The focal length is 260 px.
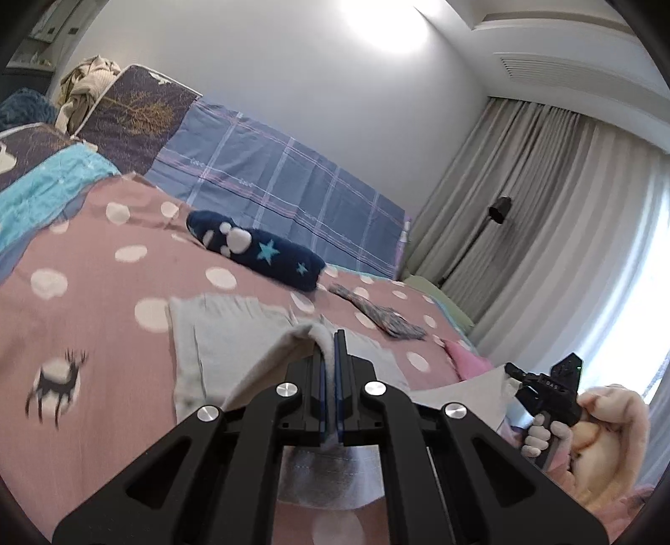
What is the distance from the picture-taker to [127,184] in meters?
0.508

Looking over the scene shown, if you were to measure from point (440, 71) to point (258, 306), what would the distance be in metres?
2.051

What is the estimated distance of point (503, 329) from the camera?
123.7 centimetres

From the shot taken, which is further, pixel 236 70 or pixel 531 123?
pixel 531 123

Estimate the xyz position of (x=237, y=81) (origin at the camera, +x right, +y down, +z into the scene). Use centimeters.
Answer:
(-49.8, -98.4, 100.6)

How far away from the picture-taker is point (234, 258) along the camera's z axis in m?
0.590

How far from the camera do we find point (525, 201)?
1.252m

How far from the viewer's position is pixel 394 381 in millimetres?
486

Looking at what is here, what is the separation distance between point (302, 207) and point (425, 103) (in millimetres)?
1229

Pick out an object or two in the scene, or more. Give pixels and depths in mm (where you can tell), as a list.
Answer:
- light grey garment (234, 335): 358 mm
- pink dotted bedspread (82, 318)
- dark blue starred garment (254, 251): 593 mm
- plaid sheet (284, 184): 1171 mm

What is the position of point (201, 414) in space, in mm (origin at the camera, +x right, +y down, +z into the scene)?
(-41, 43, 63)

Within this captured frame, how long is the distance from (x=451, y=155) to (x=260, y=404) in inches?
85.83

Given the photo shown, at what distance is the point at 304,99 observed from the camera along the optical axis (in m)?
1.203

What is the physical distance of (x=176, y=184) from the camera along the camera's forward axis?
86.4cm

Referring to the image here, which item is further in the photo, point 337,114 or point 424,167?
point 424,167

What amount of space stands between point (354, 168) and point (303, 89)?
0.585 meters

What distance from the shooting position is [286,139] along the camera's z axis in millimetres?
1176

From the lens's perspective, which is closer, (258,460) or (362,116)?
(258,460)
